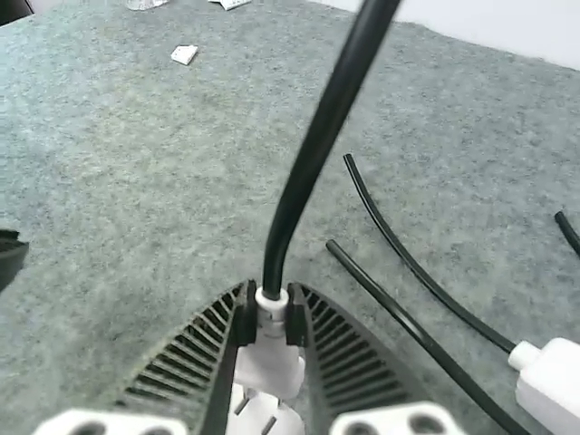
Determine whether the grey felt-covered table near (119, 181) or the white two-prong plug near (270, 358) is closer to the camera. It looks like the white two-prong plug is nearer.
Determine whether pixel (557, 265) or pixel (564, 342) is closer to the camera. It looks like pixel (564, 342) is nearer.
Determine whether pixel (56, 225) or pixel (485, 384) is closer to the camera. It looks like pixel (485, 384) is nearer.
